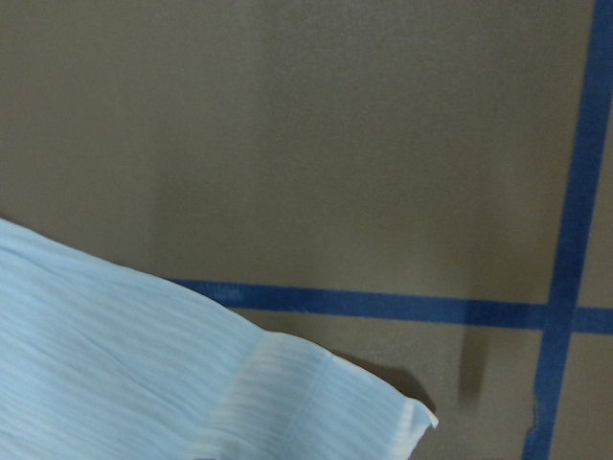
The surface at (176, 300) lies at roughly 17.0 cm from the camera.
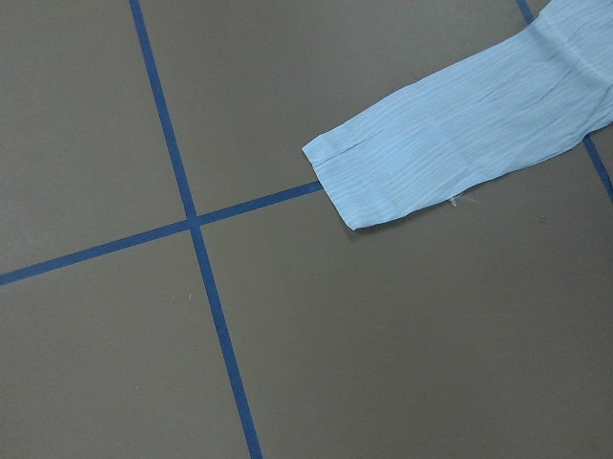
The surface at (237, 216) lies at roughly 43.2 cm from the camera.
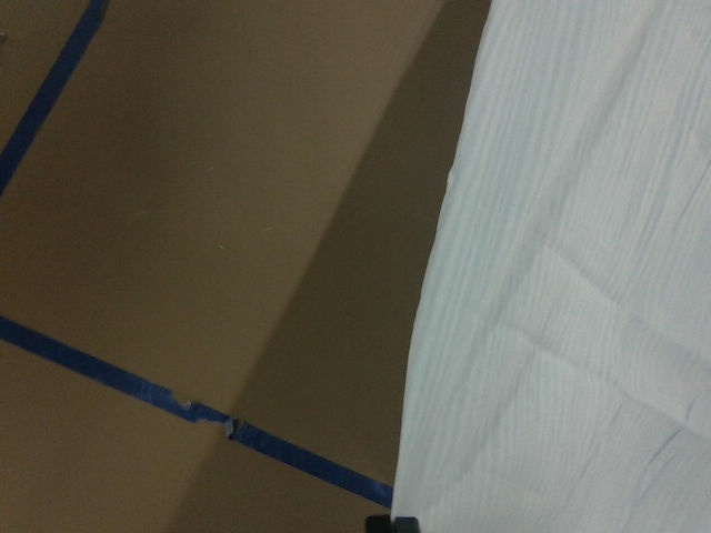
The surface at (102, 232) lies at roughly 25.5 cm from the camera.
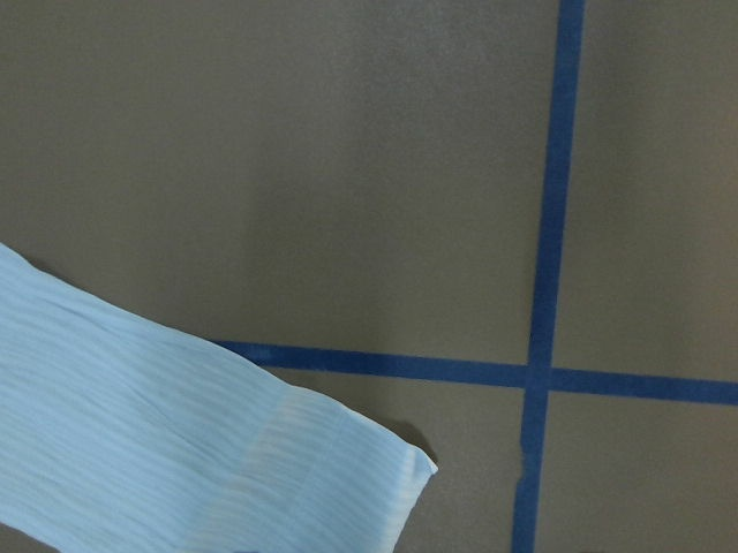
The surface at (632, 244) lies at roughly 22.2 cm from the camera.
